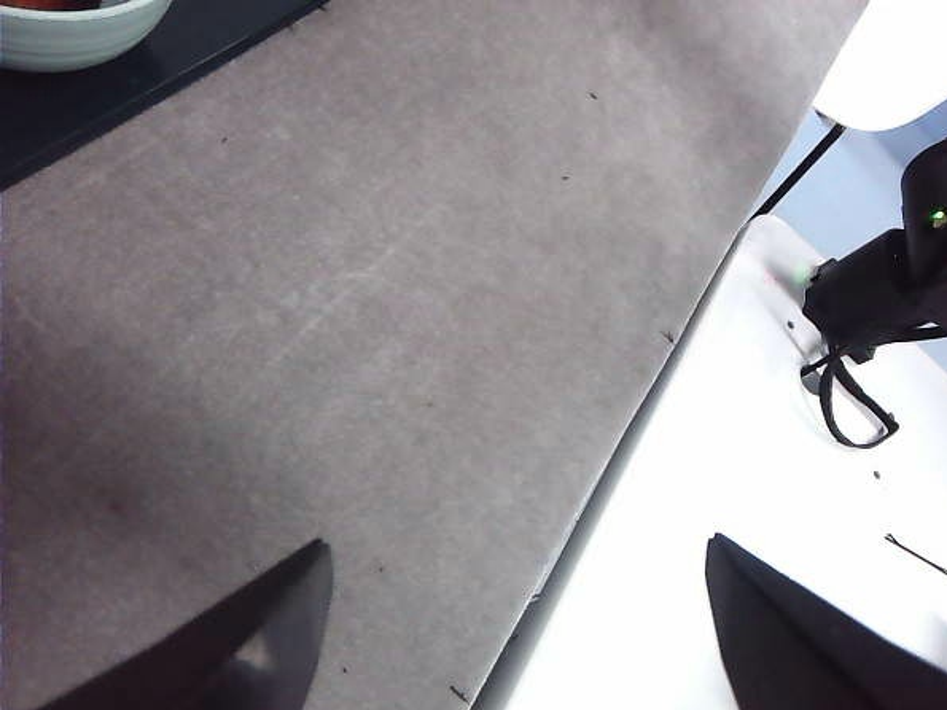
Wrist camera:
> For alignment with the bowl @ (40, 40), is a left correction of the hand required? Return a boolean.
true
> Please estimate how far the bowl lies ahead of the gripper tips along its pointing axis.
roughly 158 millimeters
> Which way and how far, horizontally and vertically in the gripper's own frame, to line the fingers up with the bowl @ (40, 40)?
160 millimeters left, 94 millimeters up
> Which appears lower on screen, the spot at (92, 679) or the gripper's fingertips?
the spot at (92, 679)
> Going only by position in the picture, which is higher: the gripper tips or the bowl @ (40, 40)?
the bowl @ (40, 40)
